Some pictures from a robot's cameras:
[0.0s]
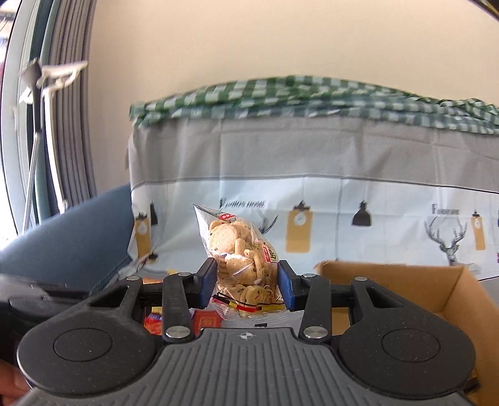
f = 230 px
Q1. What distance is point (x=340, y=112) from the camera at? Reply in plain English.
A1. Point (x=340, y=112) sits 53.5 centimetres from the camera.

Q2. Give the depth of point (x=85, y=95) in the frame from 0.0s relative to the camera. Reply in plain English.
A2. The z-distance from the camera to point (x=85, y=95) in the frame from 0.0s is 75.7 centimetres.

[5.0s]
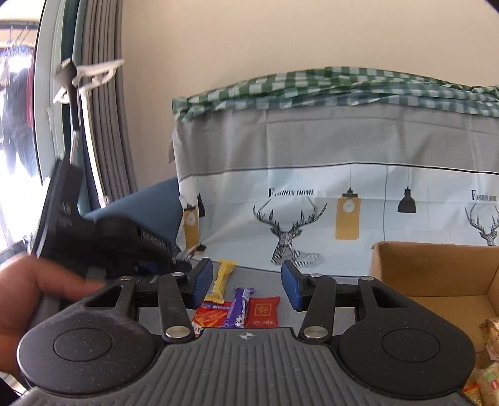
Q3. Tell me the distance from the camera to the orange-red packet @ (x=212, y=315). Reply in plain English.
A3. In this image, the depth of the orange-red packet @ (x=212, y=315) is roughly 36.2 centimetres.

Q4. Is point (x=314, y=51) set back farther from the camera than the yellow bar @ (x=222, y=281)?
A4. yes

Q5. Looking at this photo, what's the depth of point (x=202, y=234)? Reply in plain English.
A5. The distance between the lens and point (x=202, y=234) is 64.0 centimetres.

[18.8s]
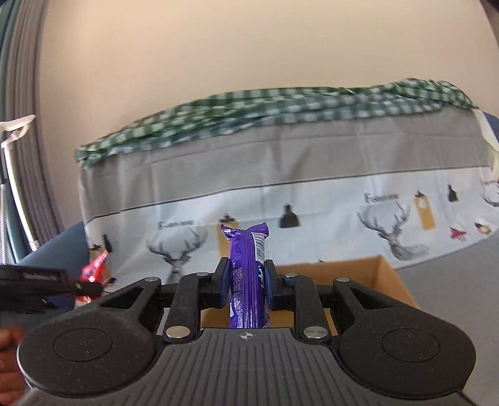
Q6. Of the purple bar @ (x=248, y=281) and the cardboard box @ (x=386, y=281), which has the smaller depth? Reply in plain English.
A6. Weighing the purple bar @ (x=248, y=281) against the cardboard box @ (x=386, y=281) for camera distance, the nearer is the purple bar.

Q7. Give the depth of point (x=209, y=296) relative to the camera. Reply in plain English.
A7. Point (x=209, y=296) appears at a camera distance of 9.2 centimetres.

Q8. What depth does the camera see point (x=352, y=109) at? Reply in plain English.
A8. Looking through the camera, point (x=352, y=109) is about 60.1 centimetres away.

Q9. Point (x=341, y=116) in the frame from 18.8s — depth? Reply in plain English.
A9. Seen from the camera, point (x=341, y=116) in the frame from 18.8s lies at a depth of 60.6 centimetres.

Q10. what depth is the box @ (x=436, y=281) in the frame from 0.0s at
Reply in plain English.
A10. The distance between the camera and the box @ (x=436, y=281) in the frame from 0.0s comes out to 27.7 centimetres.

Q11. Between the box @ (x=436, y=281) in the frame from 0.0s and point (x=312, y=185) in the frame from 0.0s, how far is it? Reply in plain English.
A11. The distance of point (x=312, y=185) in the frame from 0.0s from the box @ (x=436, y=281) in the frame from 0.0s is about 35.7 centimetres.

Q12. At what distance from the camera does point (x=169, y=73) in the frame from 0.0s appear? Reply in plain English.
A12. Point (x=169, y=73) in the frame from 0.0s sits 71.6 centimetres from the camera.

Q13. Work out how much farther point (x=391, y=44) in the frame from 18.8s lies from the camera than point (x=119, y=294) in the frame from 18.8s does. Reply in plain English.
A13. Measured from the camera, point (x=391, y=44) in the frame from 18.8s sits behind point (x=119, y=294) in the frame from 18.8s by 56.6 centimetres.

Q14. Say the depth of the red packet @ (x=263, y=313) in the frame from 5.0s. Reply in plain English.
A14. The z-distance from the camera to the red packet @ (x=263, y=313) in the frame from 5.0s is 36.1 centimetres.

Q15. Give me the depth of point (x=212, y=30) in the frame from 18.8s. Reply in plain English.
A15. Looking through the camera, point (x=212, y=30) in the frame from 18.8s is about 67.5 centimetres away.

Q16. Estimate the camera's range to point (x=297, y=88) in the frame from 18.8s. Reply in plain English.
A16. The distance between the camera and point (x=297, y=88) in the frame from 18.8s comes out to 72.4 centimetres.

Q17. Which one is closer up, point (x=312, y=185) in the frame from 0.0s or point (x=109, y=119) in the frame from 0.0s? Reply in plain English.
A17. Comparing how far point (x=312, y=185) in the frame from 0.0s and point (x=109, y=119) in the frame from 0.0s are from the camera, the nearer is point (x=312, y=185) in the frame from 0.0s.

